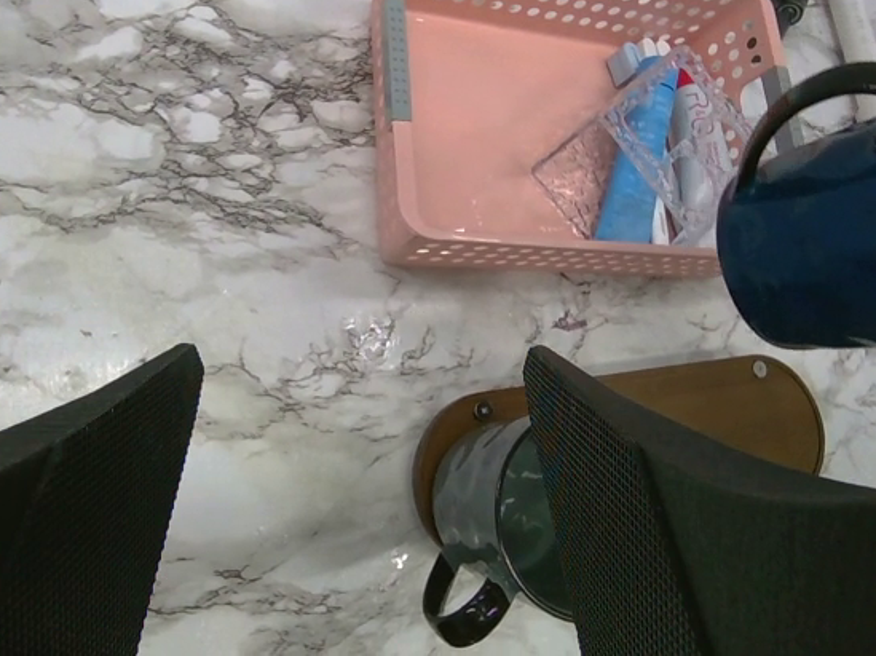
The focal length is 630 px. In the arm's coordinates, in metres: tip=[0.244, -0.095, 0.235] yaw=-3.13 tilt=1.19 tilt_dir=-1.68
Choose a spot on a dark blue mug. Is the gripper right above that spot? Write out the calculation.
Dark blue mug: at (804, 217)
Where the gripper would land: (257, 425)
Error right in the picture ~ 0.174 m
Error up in the picture ~ 0.065 m
Picture right, in the arm's axes = (cos(yaw), sin(yaw)) = (cos(-3.13), sin(-3.13)) = (-1.000, -0.012)
Picture up, in the arm's axes = (-sin(yaw), cos(yaw)) = (0.012, -1.000)
Move = error right * picture right + error up * picture up = 0.174 * (-1.000, -0.012) + 0.065 * (0.012, -1.000) = (-0.173, -0.067) m
New position = tip + move = (0.244, -0.095) + (-0.173, -0.067) = (0.071, -0.162) m
Length of the move = sqrt((-0.173)**2 + (-0.067)**2) = 0.186 m
Lined up (within 0.02 m)? 0.186 >= 0.02, so no
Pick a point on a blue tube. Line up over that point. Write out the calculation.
Blue tube: at (627, 208)
Where the gripper would land: (257, 425)
Error right in the picture ~ 0.245 m
Error up in the picture ~ 0.153 m
Picture right, in the arm's axes = (cos(yaw), sin(yaw)) = (cos(-3.13), sin(-3.13)) = (-1.000, -0.012)
Picture up, in the arm's axes = (-sin(yaw), cos(yaw)) = (0.012, -1.000)
Move = error right * picture right + error up * picture up = 0.245 * (-1.000, -0.012) + 0.153 * (0.012, -1.000) = (-0.243, -0.156) m
New position = tip + move = (0.244, -0.095) + (-0.243, -0.156) = (0.001, -0.251) m
Length of the move = sqrt((-0.243)**2 + (-0.156)**2) = 0.289 m
Lined up to begin with (within 0.02 m)? 0.289 >= 0.02, so no
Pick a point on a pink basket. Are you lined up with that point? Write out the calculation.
Pink basket: at (500, 21)
Where the gripper would land: (257, 425)
Error right in the picture ~ 0.157 m
Error up in the picture ~ 0.297 m
Picture right, in the arm's axes = (cos(yaw), sin(yaw)) = (cos(-3.13), sin(-3.13)) = (-1.000, -0.012)
Picture up, in the arm's axes = (-sin(yaw), cos(yaw)) = (0.012, -1.000)
Move = error right * picture right + error up * picture up = 0.157 * (-1.000, -0.012) + 0.297 * (0.012, -1.000) = (-0.153, -0.299) m
New position = tip + move = (0.244, -0.095) + (-0.153, -0.299) = (0.091, -0.394) m
Length of the move = sqrt((-0.153)**2 + (-0.299)**2) = 0.336 m
Lined up (within 0.02 m)? 0.336 >= 0.02, so no
